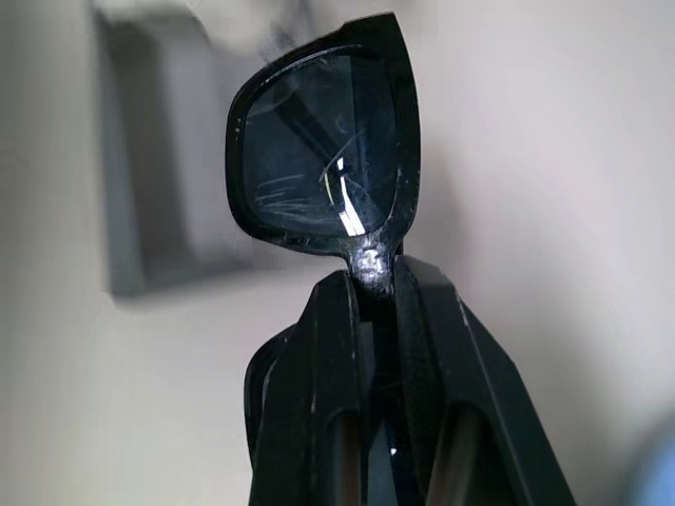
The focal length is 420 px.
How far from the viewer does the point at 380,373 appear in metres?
0.096

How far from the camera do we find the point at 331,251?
0.106 m

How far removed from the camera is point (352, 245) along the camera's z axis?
4.12 inches

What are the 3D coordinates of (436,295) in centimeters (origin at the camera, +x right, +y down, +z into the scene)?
(1.9, 0.8, 7.6)

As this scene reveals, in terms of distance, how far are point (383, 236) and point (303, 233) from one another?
21mm

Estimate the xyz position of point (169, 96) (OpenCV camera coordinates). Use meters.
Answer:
(-0.088, -0.084, 0.225)

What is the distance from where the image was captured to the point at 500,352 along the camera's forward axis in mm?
69

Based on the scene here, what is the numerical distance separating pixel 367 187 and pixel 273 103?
0.117ft

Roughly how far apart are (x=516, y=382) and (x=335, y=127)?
0.251 ft

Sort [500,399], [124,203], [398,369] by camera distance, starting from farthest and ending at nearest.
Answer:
1. [124,203]
2. [398,369]
3. [500,399]

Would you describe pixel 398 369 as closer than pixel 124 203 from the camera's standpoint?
Yes

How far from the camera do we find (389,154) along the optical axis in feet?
0.350

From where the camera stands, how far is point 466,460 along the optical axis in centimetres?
6.2

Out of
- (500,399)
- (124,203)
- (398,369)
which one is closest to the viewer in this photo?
(500,399)

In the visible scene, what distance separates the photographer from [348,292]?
0.280 ft

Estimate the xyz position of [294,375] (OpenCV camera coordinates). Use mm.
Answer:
(-6, 20, 66)

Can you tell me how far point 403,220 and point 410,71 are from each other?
4.0 centimetres

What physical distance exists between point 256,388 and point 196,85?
195 millimetres

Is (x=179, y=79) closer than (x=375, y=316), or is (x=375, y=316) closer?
(x=375, y=316)

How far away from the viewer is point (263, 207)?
0.369 ft

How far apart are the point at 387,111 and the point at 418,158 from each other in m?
0.015

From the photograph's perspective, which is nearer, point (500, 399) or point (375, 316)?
point (500, 399)

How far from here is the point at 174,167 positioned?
20.7 centimetres
